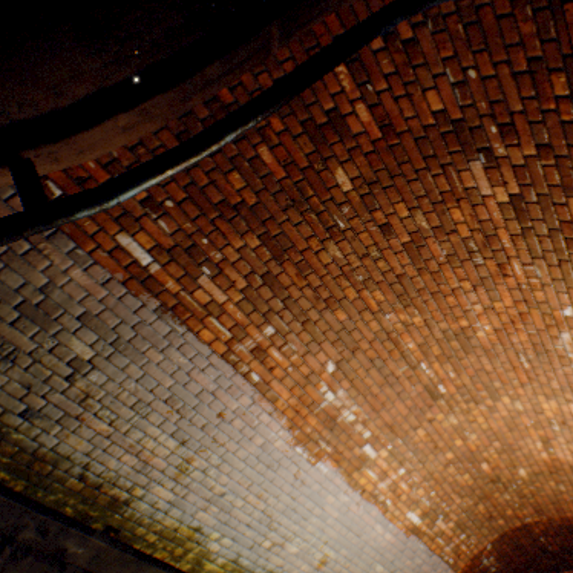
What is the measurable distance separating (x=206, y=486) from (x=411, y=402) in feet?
6.96

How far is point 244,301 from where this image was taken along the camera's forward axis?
159 inches

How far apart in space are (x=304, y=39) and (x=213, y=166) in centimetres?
106

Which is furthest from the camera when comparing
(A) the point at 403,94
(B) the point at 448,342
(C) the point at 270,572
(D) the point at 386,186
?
(C) the point at 270,572

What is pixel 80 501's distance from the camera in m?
4.42

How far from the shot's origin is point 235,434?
4.70 meters

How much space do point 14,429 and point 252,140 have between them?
8.59 feet

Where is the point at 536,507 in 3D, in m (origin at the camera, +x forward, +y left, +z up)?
(6.98, -3.60, -3.13)

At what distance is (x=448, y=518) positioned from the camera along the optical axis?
6744mm

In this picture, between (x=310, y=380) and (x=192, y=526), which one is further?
(x=192, y=526)

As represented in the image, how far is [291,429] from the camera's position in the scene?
493cm

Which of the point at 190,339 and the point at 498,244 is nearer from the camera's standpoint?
the point at 498,244

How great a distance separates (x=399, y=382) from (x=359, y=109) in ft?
9.80

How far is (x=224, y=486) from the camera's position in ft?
16.2

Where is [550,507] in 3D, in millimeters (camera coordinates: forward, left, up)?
(6934, -3792, -3128)

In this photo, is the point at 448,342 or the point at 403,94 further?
the point at 448,342

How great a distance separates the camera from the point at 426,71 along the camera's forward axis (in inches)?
102

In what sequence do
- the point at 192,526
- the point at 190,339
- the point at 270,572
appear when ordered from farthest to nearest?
1. the point at 270,572
2. the point at 192,526
3. the point at 190,339

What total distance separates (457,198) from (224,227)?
1.69m

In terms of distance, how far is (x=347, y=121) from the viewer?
306cm

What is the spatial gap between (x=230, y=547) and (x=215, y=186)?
376 centimetres

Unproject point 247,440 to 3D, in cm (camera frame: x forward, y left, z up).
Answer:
(479, 31, -136)

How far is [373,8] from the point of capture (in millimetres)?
2433
